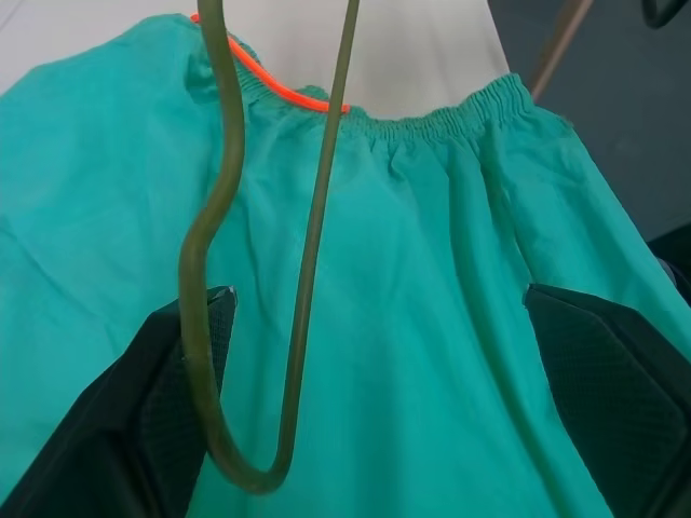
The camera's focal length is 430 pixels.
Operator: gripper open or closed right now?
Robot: The gripper is open, with its two fingers well apart.
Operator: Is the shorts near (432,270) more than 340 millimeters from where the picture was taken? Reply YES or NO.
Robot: NO
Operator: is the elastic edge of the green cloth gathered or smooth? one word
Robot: Gathered
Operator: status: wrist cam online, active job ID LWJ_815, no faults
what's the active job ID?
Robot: It's LWJ_815
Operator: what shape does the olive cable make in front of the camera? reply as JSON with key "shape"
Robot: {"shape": "U-shaped loop"}
